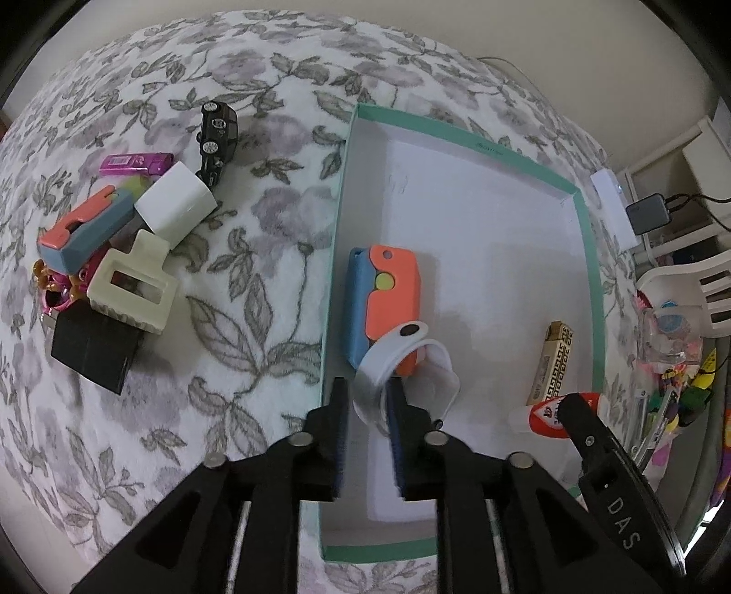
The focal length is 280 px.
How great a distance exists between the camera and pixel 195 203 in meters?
0.132

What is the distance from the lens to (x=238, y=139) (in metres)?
0.164

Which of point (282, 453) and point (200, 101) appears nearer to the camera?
point (282, 453)

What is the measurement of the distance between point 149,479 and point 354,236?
21.2cm

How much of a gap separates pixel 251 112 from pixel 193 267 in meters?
0.136

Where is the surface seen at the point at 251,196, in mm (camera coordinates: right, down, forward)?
(-73, -76, 161)

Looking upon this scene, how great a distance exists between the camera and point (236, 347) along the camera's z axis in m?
0.147

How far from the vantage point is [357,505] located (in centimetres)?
14.5

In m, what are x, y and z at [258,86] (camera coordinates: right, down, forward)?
(-0.093, -0.202, 0.174)

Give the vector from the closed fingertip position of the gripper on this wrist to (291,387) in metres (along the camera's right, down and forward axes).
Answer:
(-0.040, 0.007, 0.020)

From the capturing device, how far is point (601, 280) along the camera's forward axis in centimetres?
22.7

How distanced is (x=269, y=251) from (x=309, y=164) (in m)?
0.071

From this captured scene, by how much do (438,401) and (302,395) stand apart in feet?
0.254

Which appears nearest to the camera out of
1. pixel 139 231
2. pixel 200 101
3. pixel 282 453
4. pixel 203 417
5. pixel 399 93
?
pixel 282 453

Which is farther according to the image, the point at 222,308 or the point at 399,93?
the point at 399,93

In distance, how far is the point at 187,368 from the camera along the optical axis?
5.46 inches

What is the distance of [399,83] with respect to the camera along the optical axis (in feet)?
0.667

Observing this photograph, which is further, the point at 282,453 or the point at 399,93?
the point at 399,93

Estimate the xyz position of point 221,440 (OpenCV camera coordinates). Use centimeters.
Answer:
(-8.3, 7.3, 13.7)

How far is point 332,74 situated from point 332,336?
237mm

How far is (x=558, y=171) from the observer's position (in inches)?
9.33

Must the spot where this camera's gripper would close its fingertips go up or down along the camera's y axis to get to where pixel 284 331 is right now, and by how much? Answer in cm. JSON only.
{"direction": "up", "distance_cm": 2.5}

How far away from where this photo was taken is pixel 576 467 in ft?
0.564

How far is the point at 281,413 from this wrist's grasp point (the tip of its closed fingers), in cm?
5.4

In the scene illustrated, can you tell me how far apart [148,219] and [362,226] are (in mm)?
134

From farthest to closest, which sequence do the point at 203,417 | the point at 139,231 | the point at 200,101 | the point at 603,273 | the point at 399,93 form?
1. the point at 603,273
2. the point at 399,93
3. the point at 200,101
4. the point at 203,417
5. the point at 139,231

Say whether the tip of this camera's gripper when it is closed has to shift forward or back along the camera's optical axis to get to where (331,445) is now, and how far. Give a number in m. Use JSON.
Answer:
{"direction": "back", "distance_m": 0.054}
